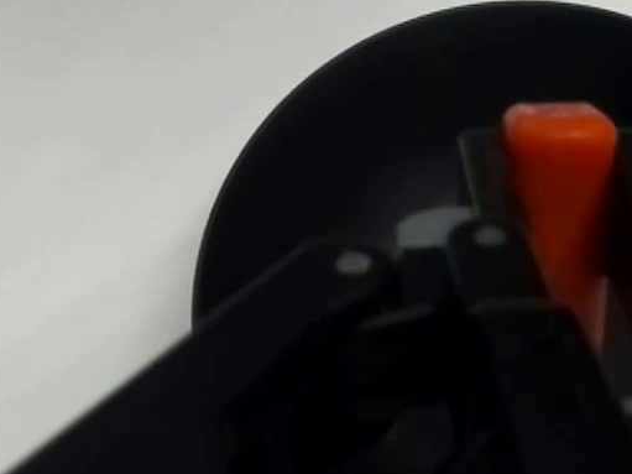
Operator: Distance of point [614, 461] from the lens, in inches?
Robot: 3.1 inches
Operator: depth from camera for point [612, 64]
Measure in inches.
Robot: 11.1 inches
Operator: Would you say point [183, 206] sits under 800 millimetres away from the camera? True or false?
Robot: true
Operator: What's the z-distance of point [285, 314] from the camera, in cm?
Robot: 11.4 centimetres
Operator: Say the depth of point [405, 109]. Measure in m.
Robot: 0.310 metres
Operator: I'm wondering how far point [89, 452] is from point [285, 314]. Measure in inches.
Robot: 1.1 inches
